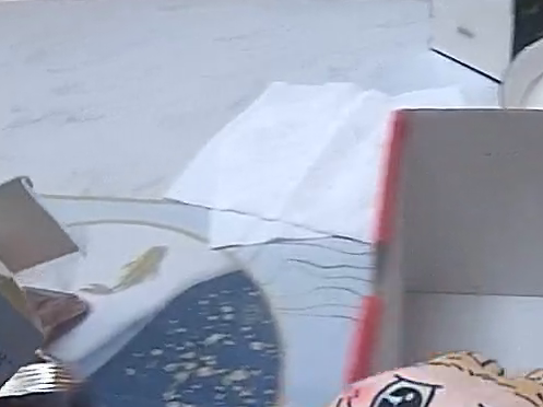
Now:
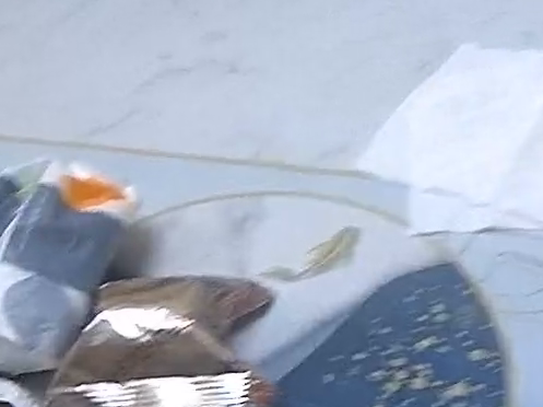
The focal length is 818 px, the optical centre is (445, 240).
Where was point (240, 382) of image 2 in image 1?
[47, 370]
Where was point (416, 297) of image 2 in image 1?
[209, 300]
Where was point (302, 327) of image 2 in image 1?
[111, 331]
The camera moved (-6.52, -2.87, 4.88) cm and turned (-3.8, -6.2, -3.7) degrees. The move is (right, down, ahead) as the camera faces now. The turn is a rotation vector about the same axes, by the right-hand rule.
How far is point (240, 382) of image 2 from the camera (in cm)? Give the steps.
Same point in image 1: (47, 370)
Lens distortion: too large to triangulate
Estimated depth ≈ 30.3 cm
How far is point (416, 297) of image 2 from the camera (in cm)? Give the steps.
Same point in image 1: (209, 300)
Lens distortion: too large to triangulate
Estimated depth ≈ 37.7 cm
